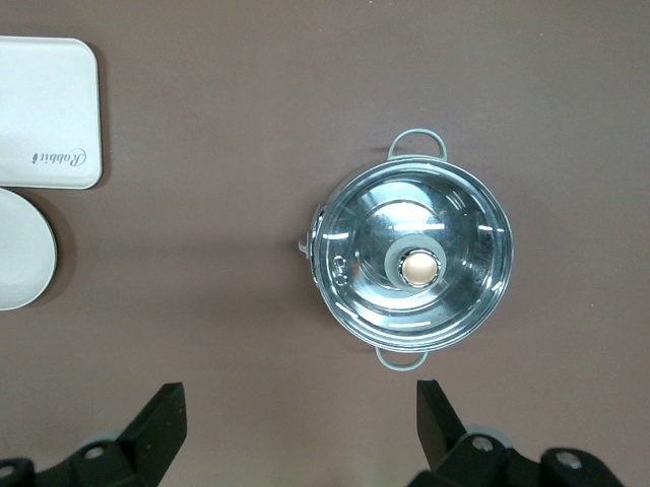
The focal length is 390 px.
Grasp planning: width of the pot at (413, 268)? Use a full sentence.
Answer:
Edge to edge, the pot at (413, 268) spans 0.240 m.
